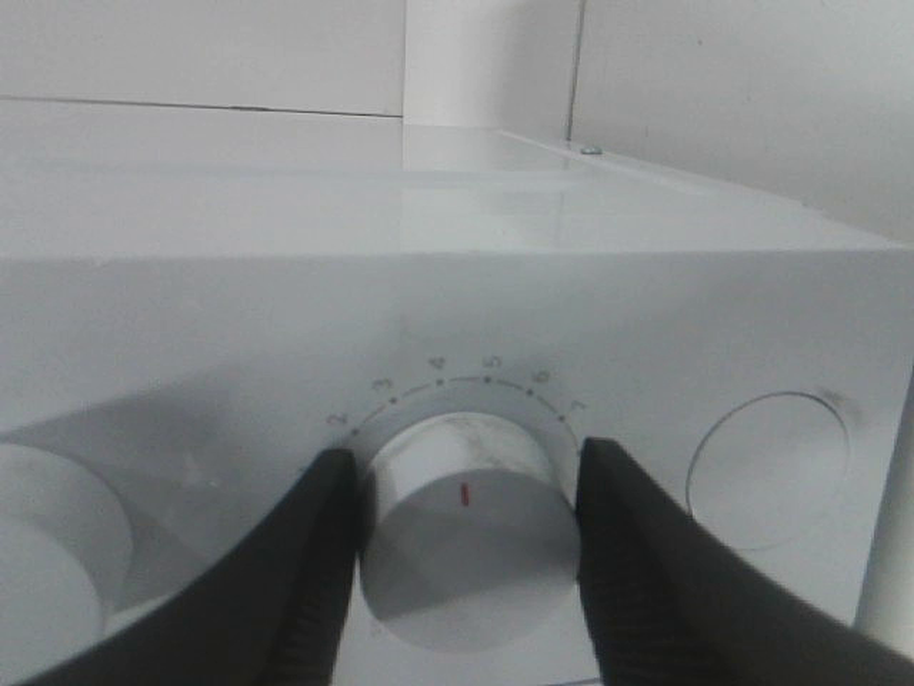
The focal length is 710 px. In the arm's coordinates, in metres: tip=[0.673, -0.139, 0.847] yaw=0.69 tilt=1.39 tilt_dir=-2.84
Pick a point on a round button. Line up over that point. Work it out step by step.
Round button: at (766, 472)
Where the gripper would land: (459, 502)
Error right in the picture ≈ 0.002 m
Error up in the picture ≈ 0.004 m
Picture right, in the arm's axes = (cos(yaw), sin(yaw)) = (cos(0.69), sin(0.69)) = (0.771, 0.637)
Picture up, in the arm's axes = (-sin(yaw), cos(yaw)) = (-0.637, 0.771)
Move = error right * picture right + error up * picture up = 0.002 * (0.771, 0.637) + 0.004 * (-0.637, 0.771) = (-0.001, 0.004) m
New position = tip + move = (0.673, -0.139) + (-0.001, 0.004) = (0.672, -0.135) m
Length of the move = sqrt((-0.001)^2 + 0.004^2) = 0.004 m
Already lined up (within 0.02 m)? 0.004 < 0.02, so yes
